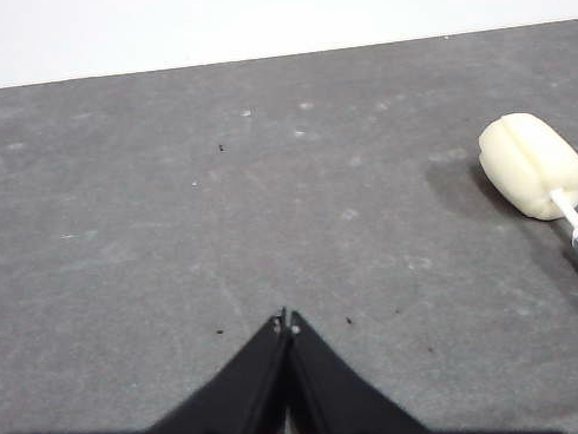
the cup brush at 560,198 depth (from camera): 0.34 metres
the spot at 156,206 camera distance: 0.42 metres
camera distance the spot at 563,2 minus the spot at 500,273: 0.41 metres
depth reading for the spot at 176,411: 0.09 metres
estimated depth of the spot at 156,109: 0.61 metres
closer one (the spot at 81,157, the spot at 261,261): The spot at 261,261
